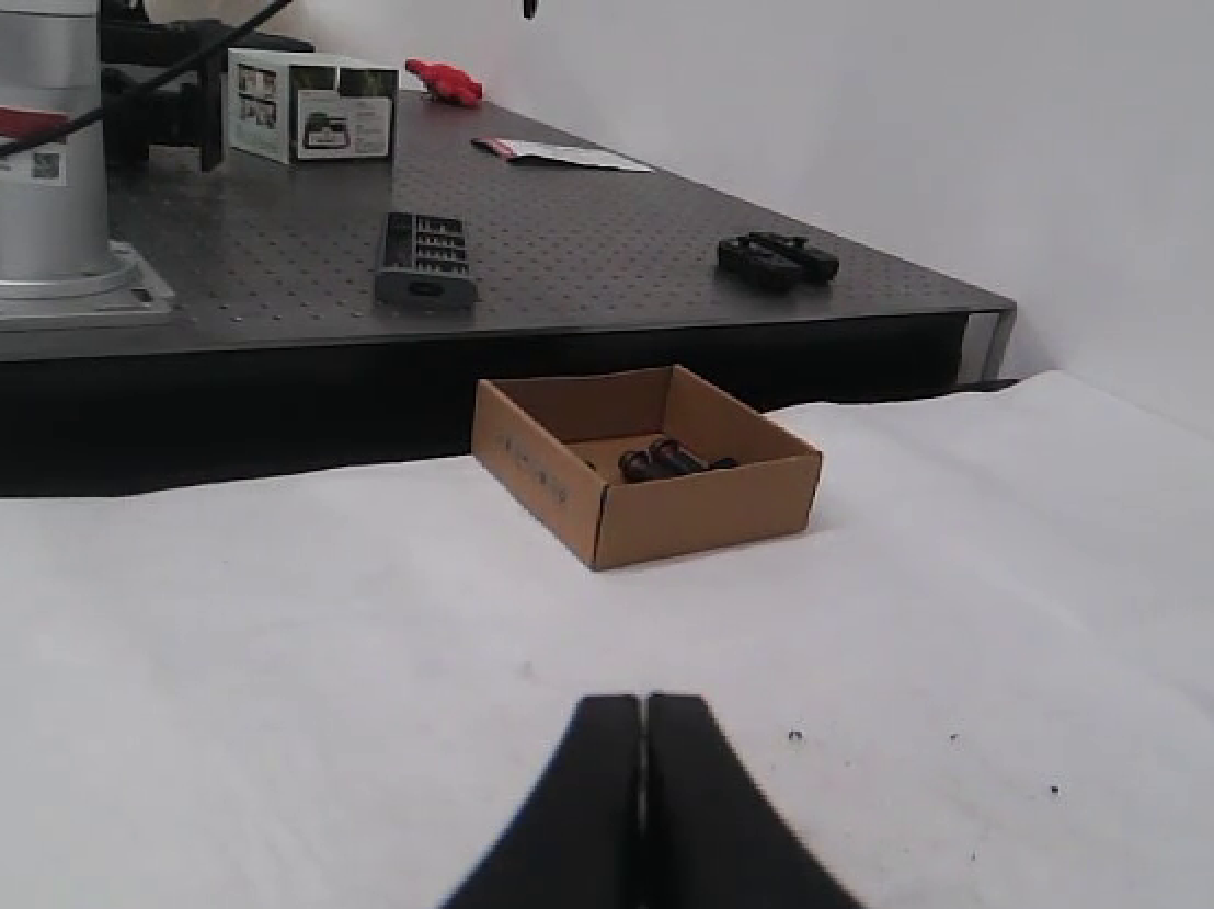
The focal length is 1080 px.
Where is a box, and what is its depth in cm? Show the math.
Pixel: (765, 491)
Endpoints: (499, 478), (818, 453)
Span in pixels = sqrt((818 - 499)**2 + (478 - 453)**2) = 320 px
Actual span ~ 18.5 cm
Distance from the camera = focal length * actual span / span in pixels = 1080 * 18.5 / 320 = 62.4 cm
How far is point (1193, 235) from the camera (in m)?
0.864
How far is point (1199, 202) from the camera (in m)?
0.855
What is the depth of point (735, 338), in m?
0.830
